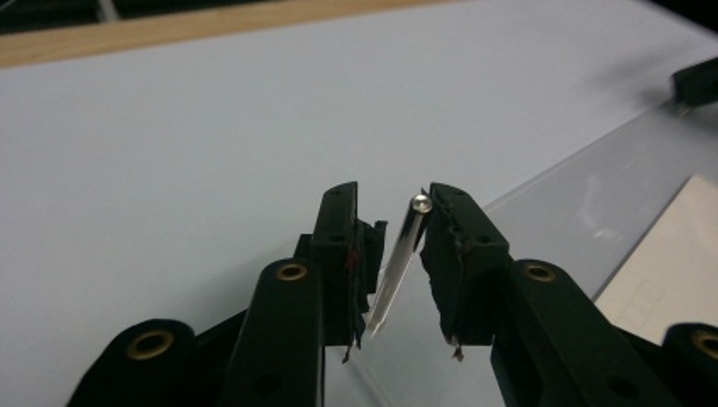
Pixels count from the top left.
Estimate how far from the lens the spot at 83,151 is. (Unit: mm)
173 mm
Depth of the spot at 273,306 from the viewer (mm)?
64 mm
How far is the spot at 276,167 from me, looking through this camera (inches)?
7.3 in
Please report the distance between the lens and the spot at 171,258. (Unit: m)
0.145 m
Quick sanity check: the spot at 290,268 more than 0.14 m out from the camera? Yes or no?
no
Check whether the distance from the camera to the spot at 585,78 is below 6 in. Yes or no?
no
